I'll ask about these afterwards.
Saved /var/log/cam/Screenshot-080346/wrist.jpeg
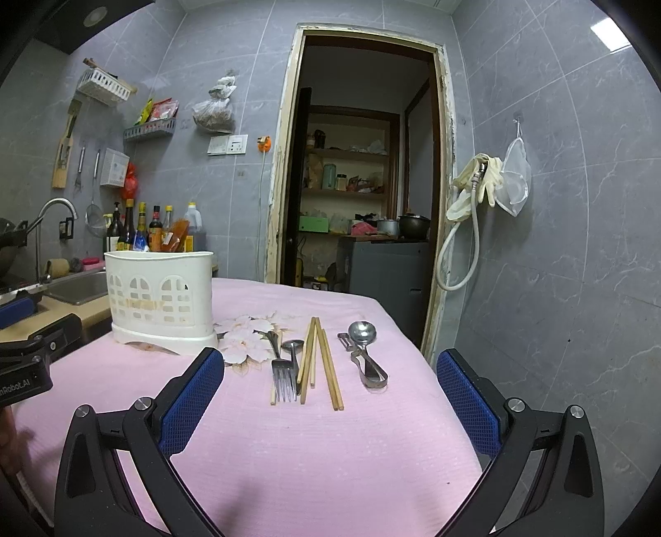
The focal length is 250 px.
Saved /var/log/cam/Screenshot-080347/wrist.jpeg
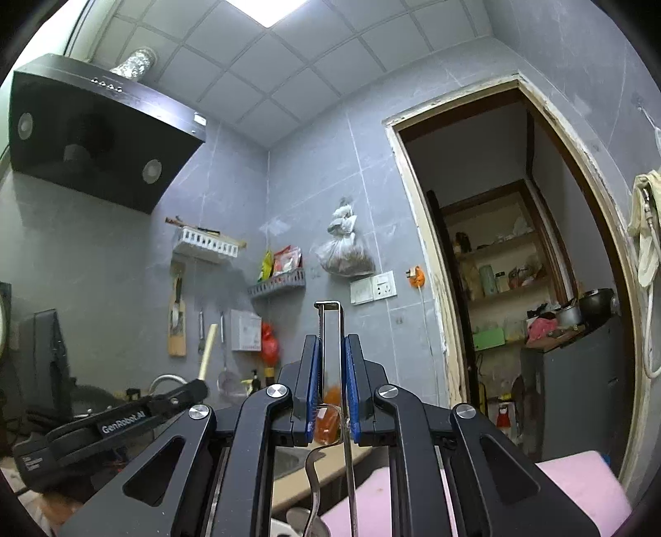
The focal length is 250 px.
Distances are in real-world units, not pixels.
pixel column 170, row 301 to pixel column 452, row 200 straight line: 2144 mm
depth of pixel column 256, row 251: 1215 mm
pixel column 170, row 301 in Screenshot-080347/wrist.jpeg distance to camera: 789 mm
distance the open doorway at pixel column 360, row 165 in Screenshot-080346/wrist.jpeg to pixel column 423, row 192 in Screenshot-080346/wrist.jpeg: 826 mm
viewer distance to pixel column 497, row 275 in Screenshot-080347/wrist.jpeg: 1705 mm
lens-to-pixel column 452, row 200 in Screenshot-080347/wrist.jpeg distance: 1944 mm
